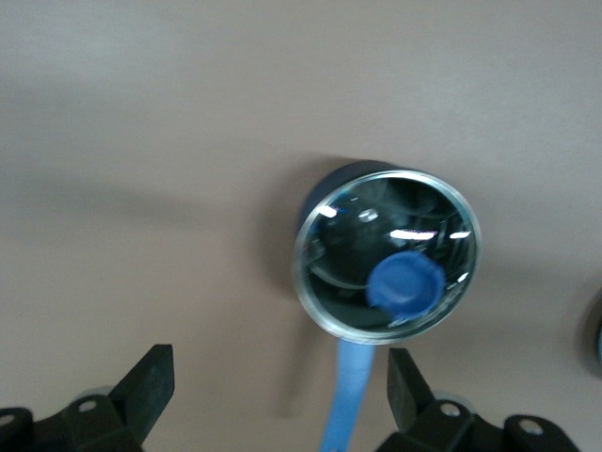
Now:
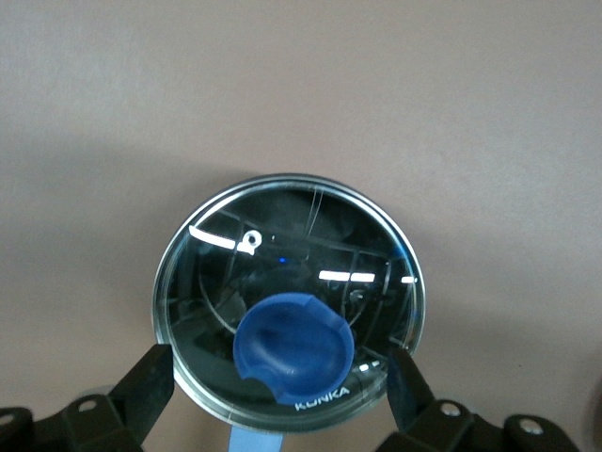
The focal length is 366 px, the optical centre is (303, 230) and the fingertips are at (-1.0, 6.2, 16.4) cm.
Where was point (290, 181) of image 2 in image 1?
[391, 173]
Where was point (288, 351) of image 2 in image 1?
[400, 288]
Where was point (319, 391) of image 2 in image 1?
[420, 310]
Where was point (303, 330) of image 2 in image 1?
[410, 275]
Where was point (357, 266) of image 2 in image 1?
[422, 227]
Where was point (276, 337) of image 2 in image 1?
[393, 280]
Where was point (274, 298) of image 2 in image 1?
[394, 255]
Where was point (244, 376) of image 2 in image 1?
[372, 304]
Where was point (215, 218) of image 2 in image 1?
[338, 201]
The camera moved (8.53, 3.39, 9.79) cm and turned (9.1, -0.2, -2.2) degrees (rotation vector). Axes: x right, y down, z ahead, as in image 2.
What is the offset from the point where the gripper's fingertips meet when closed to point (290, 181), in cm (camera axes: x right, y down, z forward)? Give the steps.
In image 1: (391, 173)
Lens distortion: small
Without the rotation = (391, 173) rotated by (-9.1, 0.2, 2.2) degrees = (392, 235)
Parallax in x = 392 − 290 = 102 px
Pixels from centre = 392 − 303 = 89 px
Depth = (focal length × move right − pixels from centre × move ahead) / parallax = (366 × 8.53 − 89 × 9.79) / 102 = (3121.98 − 871.31) / 102 = 2250.67 / 102 = 22.1 cm
Right of the camera = (x − centre x) × depth / focal length = (290 − 303) × 22.1 / 366 = -0.8 cm
Down from the camera = (y − centre y) × depth / focal length = (181 − 230) × 22.1 / 366 = -3.0 cm
From the fingertips = (right, down, depth) − fingertips = (-0.8, -3.0, 22.1) − (-1.0, 6.2, 16.4) = (0.2, -9.2, 5.7) cm
Between the fingers? no
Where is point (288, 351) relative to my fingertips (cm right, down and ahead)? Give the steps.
In image 1: (400, 288)
Lens distortion: small
Without the rotation = (400, 288) rotated by (-9.1, 0.2, 2.2) degrees = (402, 354)
Parallax in x = 402 − 288 = 114 px
Pixels from centre = 402 − 303 = 99 px
Depth = (focal length × move right − pixels from centre × move ahead) / parallax = (366 × 8.53 − 99 × 9.79) / 114 = (3121.98 − 969.21) / 114 = 2152.77 / 114 = 18.9 cm
Right of the camera = (x − centre x) × depth / focal length = (288 − 303) × 18.9 / 366 = -0.8 cm
Down from the camera = (y − centre y) × depth / focal length = (351 − 230) × 18.9 / 366 = 6.2 cm
From the fingertips = (right, down, depth) − fingertips = (-0.8, 6.2, 18.9) − (-1.0, 6.2, 16.4) = (0.2, 0.0, 2.5) cm
Between the fingers? no
